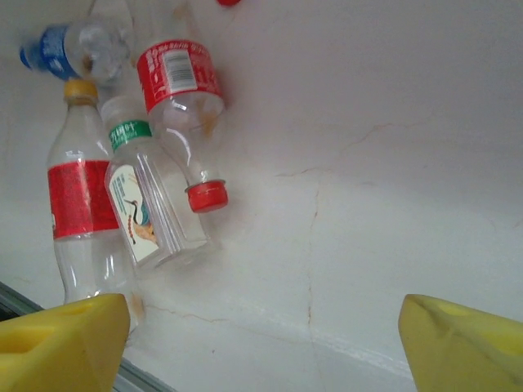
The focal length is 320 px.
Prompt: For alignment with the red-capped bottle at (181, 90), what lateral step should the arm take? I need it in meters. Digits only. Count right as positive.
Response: -0.060

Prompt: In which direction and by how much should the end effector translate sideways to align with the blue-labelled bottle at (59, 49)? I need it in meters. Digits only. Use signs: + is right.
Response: -0.193

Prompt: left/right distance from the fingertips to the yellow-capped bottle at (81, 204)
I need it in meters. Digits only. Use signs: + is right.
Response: -0.155

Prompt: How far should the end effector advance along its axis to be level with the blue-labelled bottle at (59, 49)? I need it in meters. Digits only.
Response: 0.259

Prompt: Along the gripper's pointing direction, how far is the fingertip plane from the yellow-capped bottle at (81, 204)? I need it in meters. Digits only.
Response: 0.171

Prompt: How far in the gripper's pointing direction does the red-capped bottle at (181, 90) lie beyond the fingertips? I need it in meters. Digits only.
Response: 0.174

